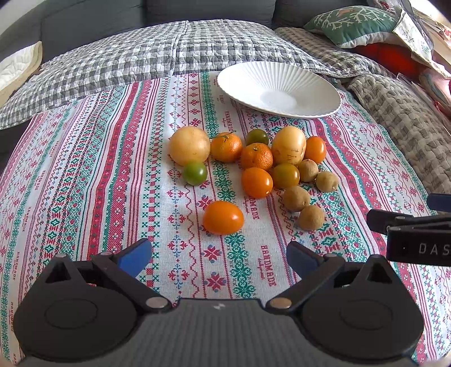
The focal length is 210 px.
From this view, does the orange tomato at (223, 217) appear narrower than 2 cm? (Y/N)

N

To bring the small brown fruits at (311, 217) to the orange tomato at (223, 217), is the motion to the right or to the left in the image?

left

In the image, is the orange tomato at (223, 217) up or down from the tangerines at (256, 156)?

down

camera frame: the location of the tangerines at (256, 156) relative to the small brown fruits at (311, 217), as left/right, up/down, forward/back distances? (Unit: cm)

4.8 cm left; 6.4 cm up; 3.8 cm forward

